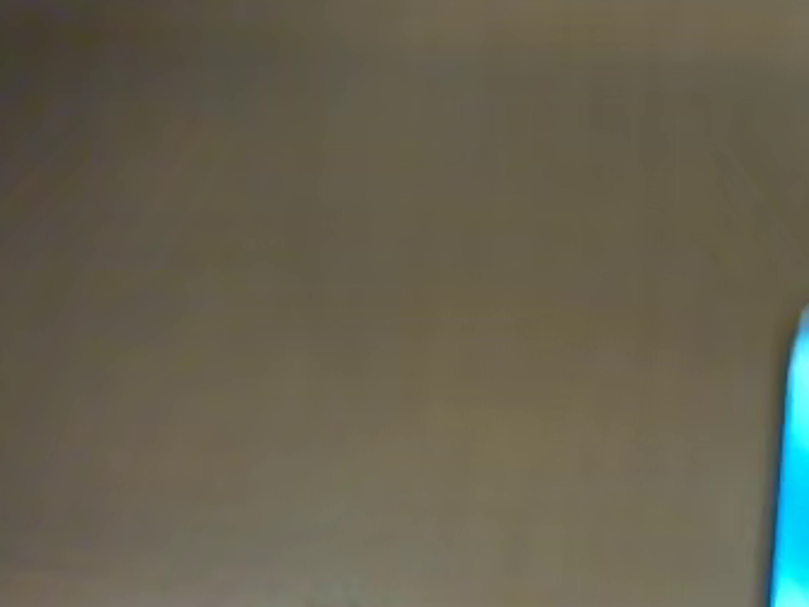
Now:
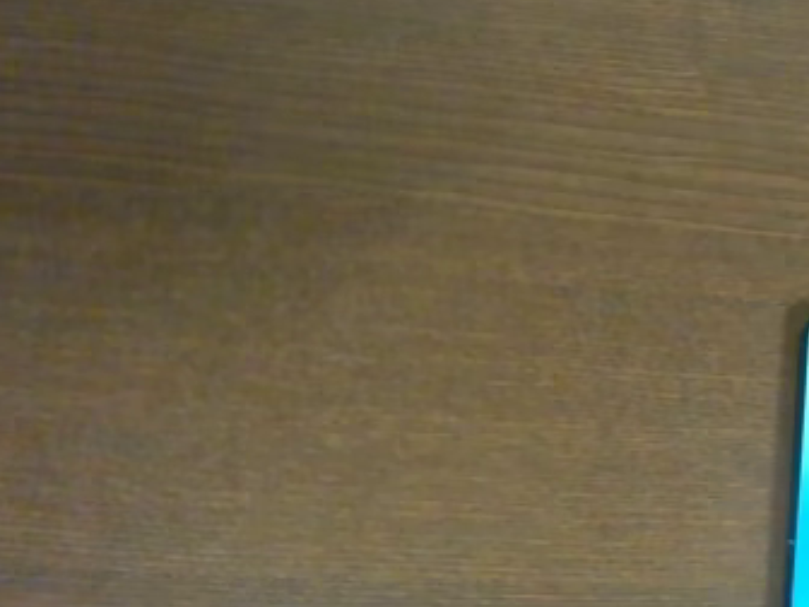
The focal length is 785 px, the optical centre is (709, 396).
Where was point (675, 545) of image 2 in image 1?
[689, 508]
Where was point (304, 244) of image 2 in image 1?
[406, 279]
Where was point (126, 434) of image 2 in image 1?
[280, 425]
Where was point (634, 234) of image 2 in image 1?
[657, 270]
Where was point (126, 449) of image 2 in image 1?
[280, 436]
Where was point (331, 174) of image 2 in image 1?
[424, 224]
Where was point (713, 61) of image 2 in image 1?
[719, 129]
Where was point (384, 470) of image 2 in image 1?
[471, 452]
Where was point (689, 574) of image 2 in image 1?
[700, 529]
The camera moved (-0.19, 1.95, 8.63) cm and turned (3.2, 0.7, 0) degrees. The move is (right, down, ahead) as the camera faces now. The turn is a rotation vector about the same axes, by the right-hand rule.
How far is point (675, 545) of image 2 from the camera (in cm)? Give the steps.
Match in image 1: (689, 508)
Lens distortion: small
With the camera's turn undone = (689, 508) rotated by (-3.2, -0.7, 0) degrees = (679, 553)
Shift in y = 553 - 545 = 8 px, too small to triangulate
Depth ≈ 26.5 cm
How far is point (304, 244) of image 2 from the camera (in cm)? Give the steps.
Match in image 1: (406, 279)
Lens distortion: small
With the camera's turn undone = (406, 279) rotated by (-3.2, -0.7, 0) degrees = (397, 323)
Shift in x = 397 - 304 = 93 px
Pixels from centre = 397 - 709 = -312 px
Depth = (focal length · move right - pixels from centre · move ahead) / shift = (785 · (-0.19) - (-312) · 8.63) / 93 = (-149.15 - (-2692.56)) / 93 = 2543.41 / 93 = 27.3 cm
